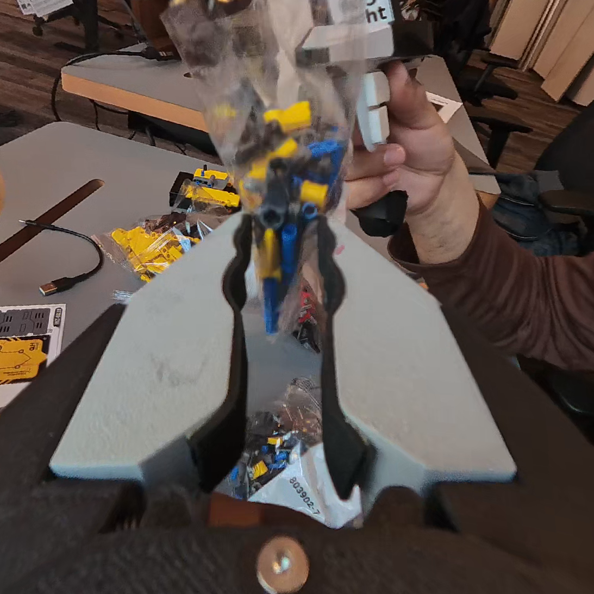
> please estimate depth for the point at (280, 389)
I need it in mm.
About 418 mm.
> please estimate depth for the point at (307, 448)
I need it in mm.
About 354 mm.
> please estimate depth for the point at (10, 25)
I need it in mm.
About 3118 mm.
> please estimate depth for the point at (4, 256)
I need it in mm.
About 461 mm.
> please estimate depth for the point at (155, 143)
I need it in mm.
About 894 mm.
